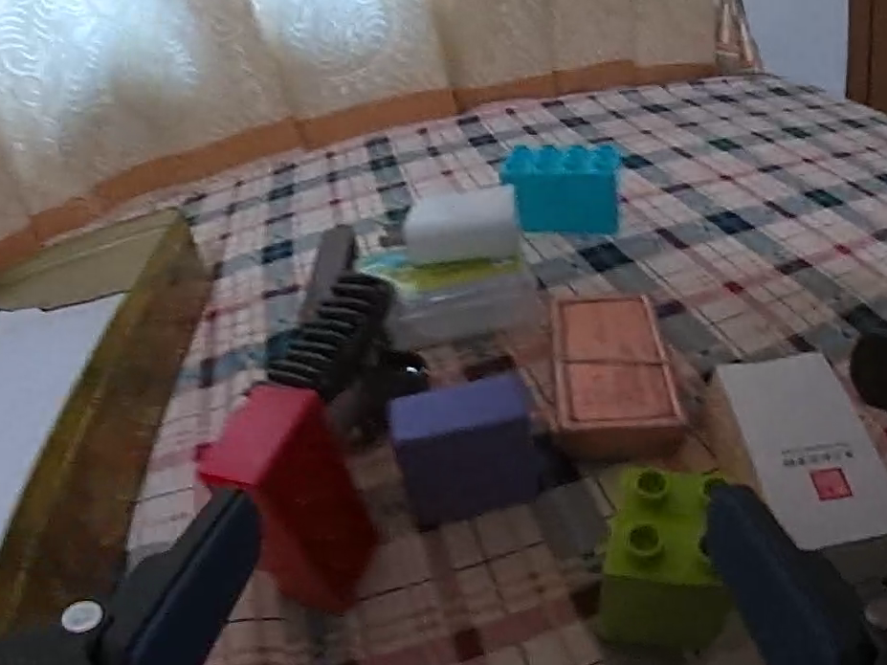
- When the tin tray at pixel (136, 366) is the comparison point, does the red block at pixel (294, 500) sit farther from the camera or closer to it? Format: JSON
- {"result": "closer"}
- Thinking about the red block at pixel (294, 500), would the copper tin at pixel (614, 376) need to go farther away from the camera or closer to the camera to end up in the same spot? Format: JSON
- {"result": "closer"}
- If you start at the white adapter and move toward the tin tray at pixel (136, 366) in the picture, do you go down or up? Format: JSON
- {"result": "down"}
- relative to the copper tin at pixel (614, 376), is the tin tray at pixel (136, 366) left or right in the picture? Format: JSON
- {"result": "left"}
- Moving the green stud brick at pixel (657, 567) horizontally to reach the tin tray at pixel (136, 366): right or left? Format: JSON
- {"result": "left"}
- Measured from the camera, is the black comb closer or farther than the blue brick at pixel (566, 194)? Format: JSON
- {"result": "closer"}
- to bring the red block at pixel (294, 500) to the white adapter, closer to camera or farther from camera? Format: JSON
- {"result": "farther"}
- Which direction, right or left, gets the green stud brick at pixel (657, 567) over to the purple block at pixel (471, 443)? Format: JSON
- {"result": "left"}
